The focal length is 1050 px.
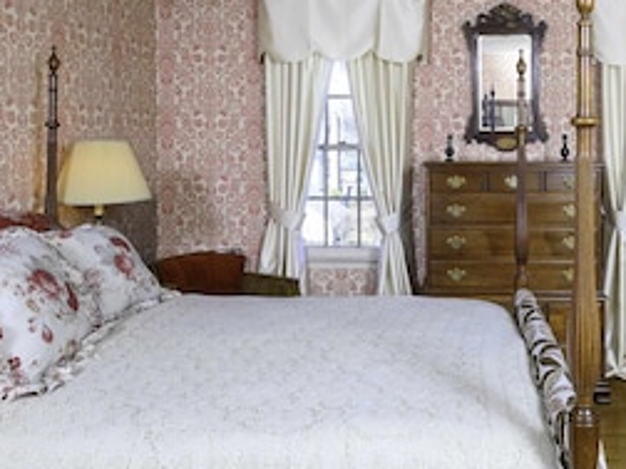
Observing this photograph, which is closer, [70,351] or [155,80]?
[70,351]

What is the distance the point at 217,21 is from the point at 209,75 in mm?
323

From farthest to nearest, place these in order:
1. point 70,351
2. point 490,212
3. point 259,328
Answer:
point 490,212, point 259,328, point 70,351

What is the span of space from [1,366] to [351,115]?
402cm

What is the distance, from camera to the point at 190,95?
6336 mm

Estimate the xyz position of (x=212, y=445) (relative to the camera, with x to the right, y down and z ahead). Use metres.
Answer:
(-0.21, 0.44, 2.23)

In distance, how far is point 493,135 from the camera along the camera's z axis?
6.16 metres

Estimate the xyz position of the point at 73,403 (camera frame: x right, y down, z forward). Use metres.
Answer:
(-0.56, 0.40, 2.50)

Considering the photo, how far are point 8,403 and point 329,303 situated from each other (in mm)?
1718

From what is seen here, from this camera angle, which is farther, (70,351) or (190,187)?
(190,187)

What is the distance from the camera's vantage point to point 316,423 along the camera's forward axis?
2292 mm

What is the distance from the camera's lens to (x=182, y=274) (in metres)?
5.43

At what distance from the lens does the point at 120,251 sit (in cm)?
394

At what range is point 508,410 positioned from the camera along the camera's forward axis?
2.35 m

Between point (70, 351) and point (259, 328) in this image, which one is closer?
point (70, 351)

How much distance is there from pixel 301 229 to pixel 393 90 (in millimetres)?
992

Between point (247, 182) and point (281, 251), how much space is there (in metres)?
0.48

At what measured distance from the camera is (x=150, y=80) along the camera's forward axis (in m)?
6.20

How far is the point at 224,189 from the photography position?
6353 mm

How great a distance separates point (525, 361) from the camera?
9.75 ft

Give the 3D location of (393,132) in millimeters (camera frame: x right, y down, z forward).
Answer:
(476, -595, 6140)

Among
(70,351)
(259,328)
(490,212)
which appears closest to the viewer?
(70,351)

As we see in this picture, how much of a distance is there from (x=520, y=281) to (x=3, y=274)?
9.02ft
